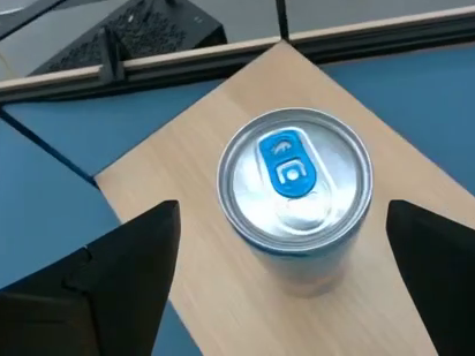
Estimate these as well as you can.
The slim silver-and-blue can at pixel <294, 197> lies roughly 26 millimeters from the fingertips.
